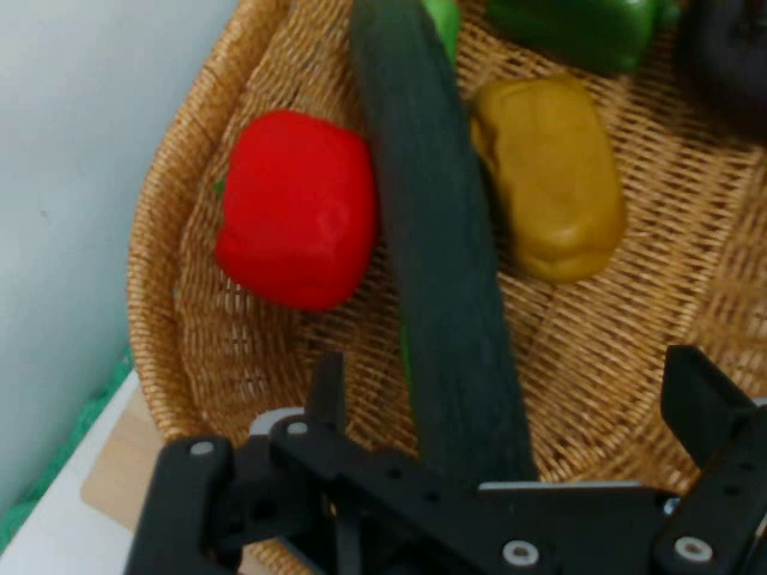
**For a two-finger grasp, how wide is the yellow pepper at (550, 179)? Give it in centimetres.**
Something like 5 centimetres.

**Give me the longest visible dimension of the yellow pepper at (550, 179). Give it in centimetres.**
Best guess, 9 centimetres.

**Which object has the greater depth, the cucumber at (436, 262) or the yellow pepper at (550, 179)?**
The yellow pepper is more distant.

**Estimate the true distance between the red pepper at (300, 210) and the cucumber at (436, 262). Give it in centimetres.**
About 6 centimetres apart.

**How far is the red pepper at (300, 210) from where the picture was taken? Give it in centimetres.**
Around 27 centimetres.

